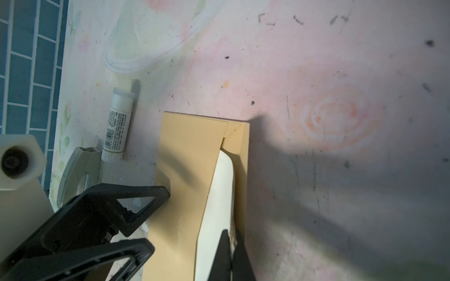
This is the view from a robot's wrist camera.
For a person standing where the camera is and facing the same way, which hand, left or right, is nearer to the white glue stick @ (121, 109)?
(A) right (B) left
B

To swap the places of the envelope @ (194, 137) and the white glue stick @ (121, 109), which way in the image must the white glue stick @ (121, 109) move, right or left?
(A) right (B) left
A

